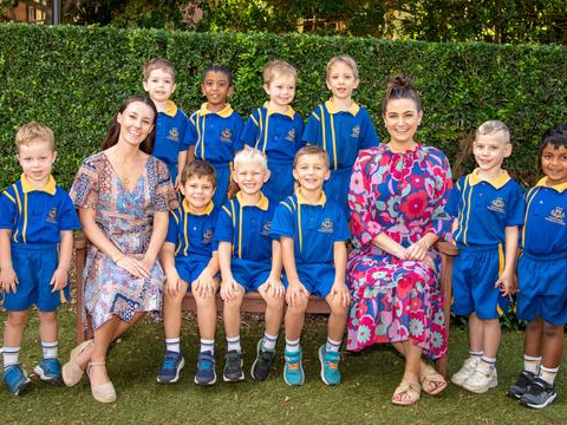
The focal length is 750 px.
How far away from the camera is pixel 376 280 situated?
4.02 meters

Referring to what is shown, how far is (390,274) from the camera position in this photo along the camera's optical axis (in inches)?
158

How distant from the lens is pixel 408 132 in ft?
13.8

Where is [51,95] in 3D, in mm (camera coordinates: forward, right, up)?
(6516, -2025, 1026)

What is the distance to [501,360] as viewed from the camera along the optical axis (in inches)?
185

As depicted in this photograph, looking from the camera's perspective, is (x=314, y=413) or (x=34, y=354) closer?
(x=314, y=413)

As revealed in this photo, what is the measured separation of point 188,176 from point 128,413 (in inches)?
52.6

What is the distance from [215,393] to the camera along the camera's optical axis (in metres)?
4.07

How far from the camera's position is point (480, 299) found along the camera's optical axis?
13.5ft

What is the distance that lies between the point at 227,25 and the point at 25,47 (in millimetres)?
3681

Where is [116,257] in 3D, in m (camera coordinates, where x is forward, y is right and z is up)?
(4.03, -0.90, -0.24)

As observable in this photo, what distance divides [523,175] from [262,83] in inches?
102

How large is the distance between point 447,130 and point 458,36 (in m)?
3.38

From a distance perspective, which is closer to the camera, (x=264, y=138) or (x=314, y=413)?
(x=314, y=413)

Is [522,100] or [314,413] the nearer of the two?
[314,413]

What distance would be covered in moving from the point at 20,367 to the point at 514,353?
118 inches

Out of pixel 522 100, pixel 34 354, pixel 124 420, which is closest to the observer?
pixel 124 420

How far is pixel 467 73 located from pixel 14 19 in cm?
642

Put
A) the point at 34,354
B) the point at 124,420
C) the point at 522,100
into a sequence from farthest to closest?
the point at 522,100 → the point at 34,354 → the point at 124,420

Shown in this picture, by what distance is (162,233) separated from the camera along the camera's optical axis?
4.19 meters

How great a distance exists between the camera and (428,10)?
31.3ft

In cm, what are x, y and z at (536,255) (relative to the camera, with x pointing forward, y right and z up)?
(400, 133, -23)

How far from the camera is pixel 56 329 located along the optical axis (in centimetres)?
406
